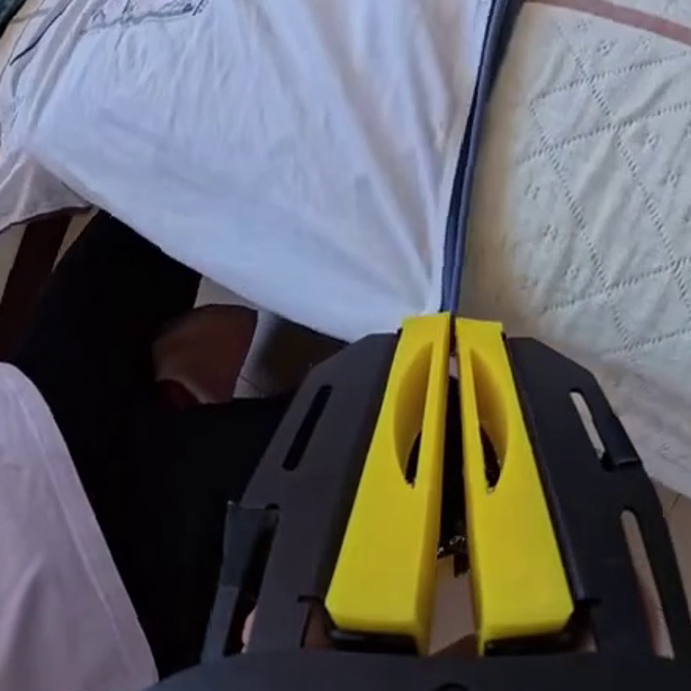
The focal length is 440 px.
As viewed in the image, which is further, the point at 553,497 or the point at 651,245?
the point at 651,245

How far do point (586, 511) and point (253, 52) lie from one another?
29.6cm

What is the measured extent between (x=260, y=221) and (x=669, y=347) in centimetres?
23.4

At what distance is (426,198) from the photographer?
0.645 ft

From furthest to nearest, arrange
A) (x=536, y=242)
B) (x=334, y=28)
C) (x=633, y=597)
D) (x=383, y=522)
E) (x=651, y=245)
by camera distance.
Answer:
(x=334, y=28) > (x=536, y=242) > (x=651, y=245) > (x=383, y=522) > (x=633, y=597)

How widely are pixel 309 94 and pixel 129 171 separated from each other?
0.213 metres

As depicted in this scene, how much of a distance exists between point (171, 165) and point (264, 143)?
10.3 cm

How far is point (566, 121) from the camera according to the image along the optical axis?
0.162 metres

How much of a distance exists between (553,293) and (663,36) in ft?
0.466

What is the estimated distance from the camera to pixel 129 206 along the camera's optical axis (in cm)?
38.6

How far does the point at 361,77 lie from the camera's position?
8.28 inches

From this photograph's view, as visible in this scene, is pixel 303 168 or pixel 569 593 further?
pixel 303 168

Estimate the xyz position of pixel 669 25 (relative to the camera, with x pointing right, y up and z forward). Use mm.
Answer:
(141, 161, 140)

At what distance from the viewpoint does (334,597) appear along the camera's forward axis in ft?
0.202

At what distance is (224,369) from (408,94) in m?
0.529

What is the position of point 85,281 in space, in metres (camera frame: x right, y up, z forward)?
(-0.338, 0.084, 0.529)

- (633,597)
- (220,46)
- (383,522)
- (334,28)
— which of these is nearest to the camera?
(633,597)

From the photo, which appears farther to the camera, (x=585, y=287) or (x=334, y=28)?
(x=334, y=28)

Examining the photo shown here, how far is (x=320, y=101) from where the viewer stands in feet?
0.731

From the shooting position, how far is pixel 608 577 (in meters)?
0.053

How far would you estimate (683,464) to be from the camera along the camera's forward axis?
15.9cm

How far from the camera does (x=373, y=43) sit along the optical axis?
208 millimetres

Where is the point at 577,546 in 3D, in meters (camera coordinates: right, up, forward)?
(0.036, -0.033, 0.059)
